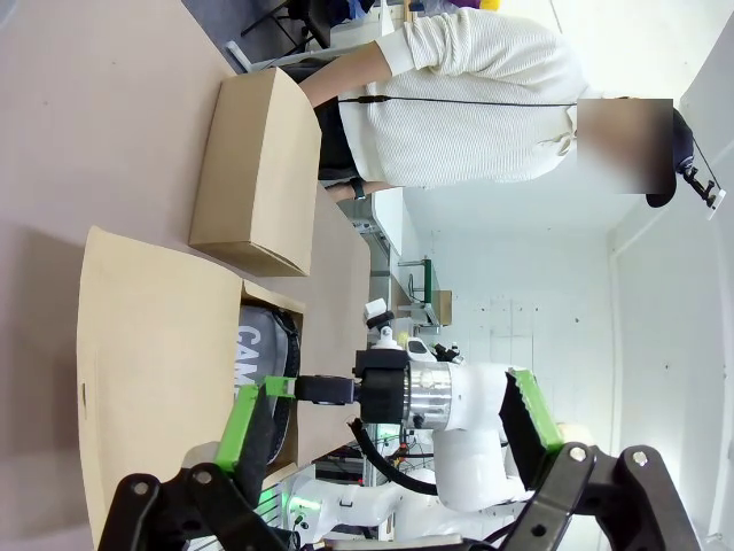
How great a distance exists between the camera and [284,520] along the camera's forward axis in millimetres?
923

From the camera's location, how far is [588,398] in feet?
9.801

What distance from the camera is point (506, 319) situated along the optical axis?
11.319 feet

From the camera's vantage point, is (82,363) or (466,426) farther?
(466,426)

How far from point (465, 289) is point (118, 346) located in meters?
3.570

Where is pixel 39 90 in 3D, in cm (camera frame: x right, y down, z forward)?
(-26.9, -15.7, 23.8)

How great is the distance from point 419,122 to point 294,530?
936 millimetres

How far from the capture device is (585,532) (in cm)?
261.2

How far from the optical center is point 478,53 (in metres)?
0.669

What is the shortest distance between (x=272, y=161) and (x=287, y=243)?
0.352 ft

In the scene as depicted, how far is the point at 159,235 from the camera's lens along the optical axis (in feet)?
1.347

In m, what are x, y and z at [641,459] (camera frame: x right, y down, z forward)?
(0.068, 0.044, 0.081)

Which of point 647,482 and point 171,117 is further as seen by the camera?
point 171,117

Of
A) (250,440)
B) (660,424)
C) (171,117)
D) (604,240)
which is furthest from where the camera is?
(604,240)

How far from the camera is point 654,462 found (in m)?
0.078

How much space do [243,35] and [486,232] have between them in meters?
2.736

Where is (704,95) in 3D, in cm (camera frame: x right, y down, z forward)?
(183.4, -100.7, 154.5)

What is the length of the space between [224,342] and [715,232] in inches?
94.92

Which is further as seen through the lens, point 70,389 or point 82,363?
point 70,389

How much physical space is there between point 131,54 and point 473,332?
11.354 feet

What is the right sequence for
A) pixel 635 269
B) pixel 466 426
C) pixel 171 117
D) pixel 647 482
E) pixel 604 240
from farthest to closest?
pixel 604 240
pixel 635 269
pixel 466 426
pixel 171 117
pixel 647 482

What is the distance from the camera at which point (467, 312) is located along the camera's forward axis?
3.599 meters

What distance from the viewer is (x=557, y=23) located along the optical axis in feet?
6.906
